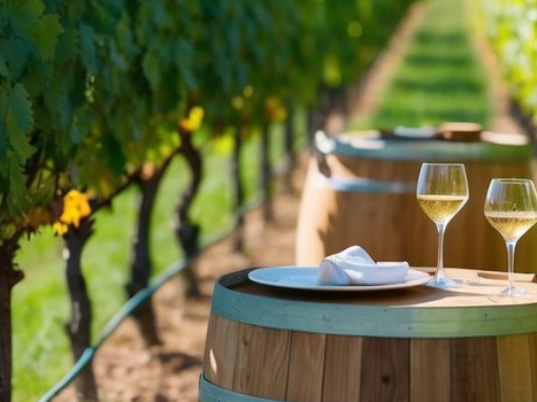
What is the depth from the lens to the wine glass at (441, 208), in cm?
370.3
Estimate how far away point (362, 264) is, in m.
3.573
